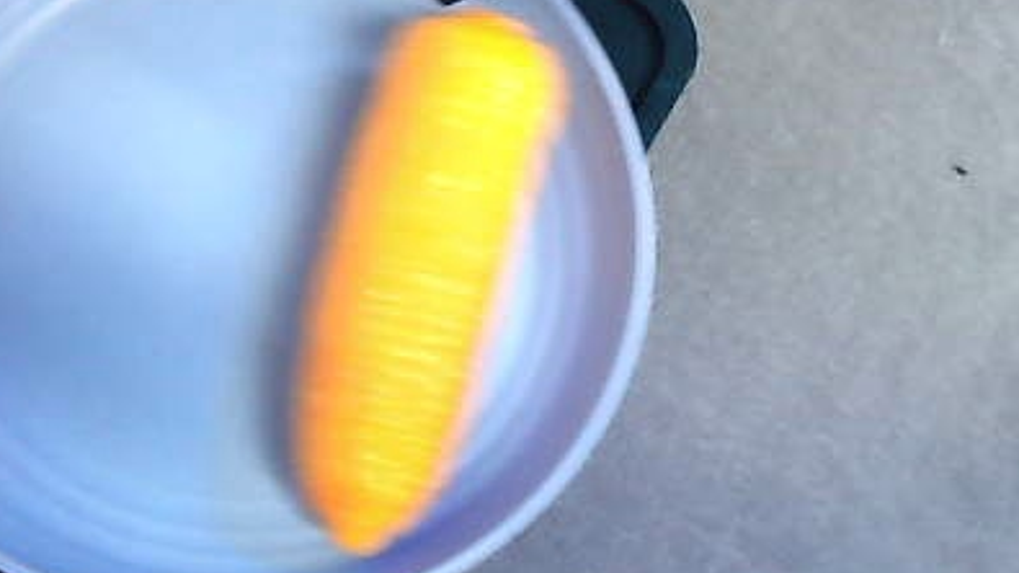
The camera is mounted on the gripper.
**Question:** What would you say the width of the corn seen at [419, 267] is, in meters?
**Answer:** The true width of the corn seen at [419, 267] is 0.05 meters.

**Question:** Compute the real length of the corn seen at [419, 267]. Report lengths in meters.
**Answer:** The estimated length of the corn seen at [419, 267] is 0.14 meters.

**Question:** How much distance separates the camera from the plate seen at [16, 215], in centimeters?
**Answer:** The camera is separated from the plate seen at [16, 215] by 31 centimeters.

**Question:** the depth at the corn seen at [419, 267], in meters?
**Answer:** Relative to the camera, the corn seen at [419, 267] sits at a depth of 0.29 meters.

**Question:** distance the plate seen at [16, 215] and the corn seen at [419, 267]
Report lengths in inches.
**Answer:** The straight-line distance between the plate seen at [16, 215] and the corn seen at [419, 267] is 4 inches.

